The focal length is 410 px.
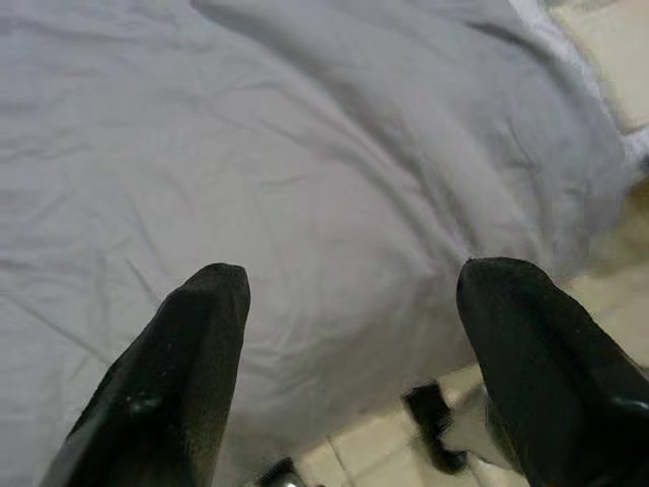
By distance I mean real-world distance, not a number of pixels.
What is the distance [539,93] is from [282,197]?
222mm

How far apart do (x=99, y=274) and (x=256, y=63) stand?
18.0 cm

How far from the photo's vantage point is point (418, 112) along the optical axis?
292 mm

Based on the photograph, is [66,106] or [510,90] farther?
[510,90]

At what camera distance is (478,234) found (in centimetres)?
28.8

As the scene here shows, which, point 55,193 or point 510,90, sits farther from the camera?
point 510,90

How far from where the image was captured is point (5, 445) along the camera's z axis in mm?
206

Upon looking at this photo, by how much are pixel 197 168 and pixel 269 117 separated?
0.207 ft

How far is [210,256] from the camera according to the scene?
0.817 feet

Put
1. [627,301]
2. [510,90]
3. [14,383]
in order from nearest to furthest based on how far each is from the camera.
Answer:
1. [14,383]
2. [510,90]
3. [627,301]

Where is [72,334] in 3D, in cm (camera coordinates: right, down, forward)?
(-13.8, 5.0, 22.1)

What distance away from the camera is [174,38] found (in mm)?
294

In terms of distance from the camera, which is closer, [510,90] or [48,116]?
[48,116]

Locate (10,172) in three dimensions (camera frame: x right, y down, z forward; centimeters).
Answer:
(-18.2, -4.0, 23.5)

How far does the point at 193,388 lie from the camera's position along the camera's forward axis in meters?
0.06

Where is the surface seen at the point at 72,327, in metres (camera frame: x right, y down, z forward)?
(-0.139, 0.046, 0.222)

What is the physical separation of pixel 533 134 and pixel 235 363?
0.994 ft

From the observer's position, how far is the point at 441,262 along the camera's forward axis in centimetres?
27.9

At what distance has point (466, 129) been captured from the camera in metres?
0.30

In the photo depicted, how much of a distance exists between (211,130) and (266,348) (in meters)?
0.15

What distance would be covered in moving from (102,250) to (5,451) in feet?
0.36

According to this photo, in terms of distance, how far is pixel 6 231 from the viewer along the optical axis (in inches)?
8.90

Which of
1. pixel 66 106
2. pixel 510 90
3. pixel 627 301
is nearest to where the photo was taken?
pixel 66 106
